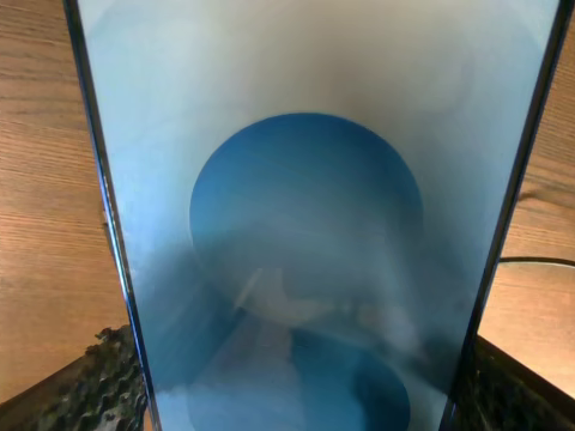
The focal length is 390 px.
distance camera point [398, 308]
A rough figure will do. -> Approximately 8 cm
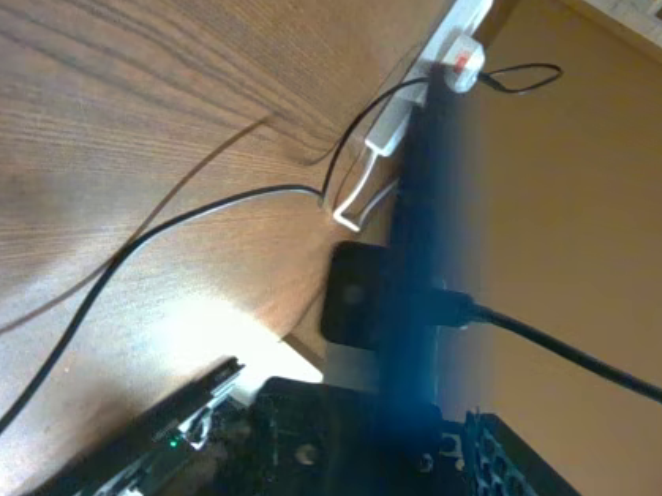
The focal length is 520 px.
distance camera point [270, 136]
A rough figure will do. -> Approximately 36 cm
